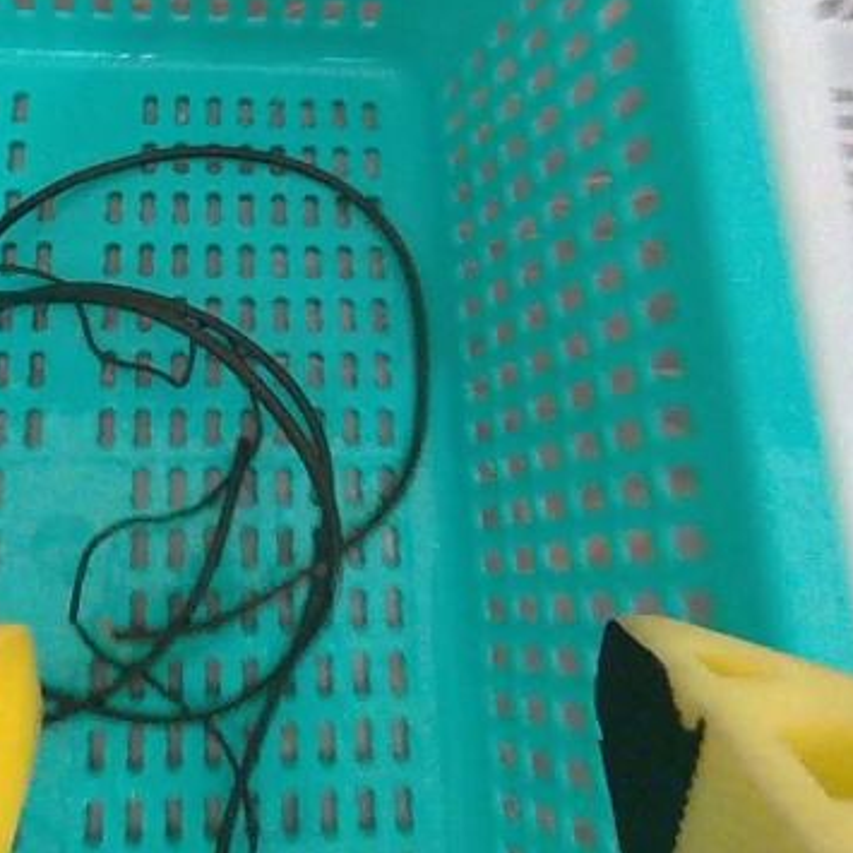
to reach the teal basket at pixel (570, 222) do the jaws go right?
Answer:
yes
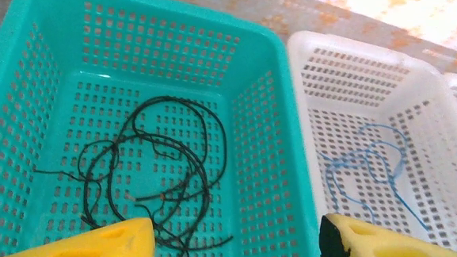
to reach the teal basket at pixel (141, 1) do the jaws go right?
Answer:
no
